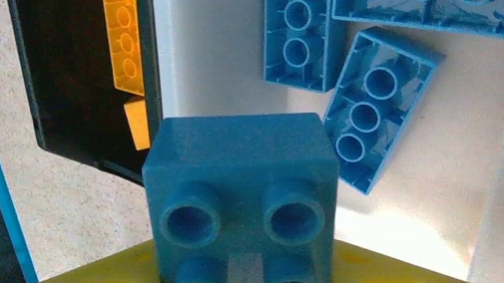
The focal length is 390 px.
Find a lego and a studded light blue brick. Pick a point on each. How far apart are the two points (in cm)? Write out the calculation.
Lego: pixel (387, 71), depth ≈ 15.6 cm
Studded light blue brick: pixel (242, 187), depth ≈ 6.7 cm
Offset across the image ≈ 6.5 cm
Depth offset = 15.6 − 6.7 = 8.9 cm
Straight-line distance = √(offset across the image² + depth offset²) = √(6.5² + 8.9²) = 11.0 cm
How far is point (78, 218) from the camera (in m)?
0.433
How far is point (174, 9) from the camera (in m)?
0.137
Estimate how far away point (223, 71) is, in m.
0.162
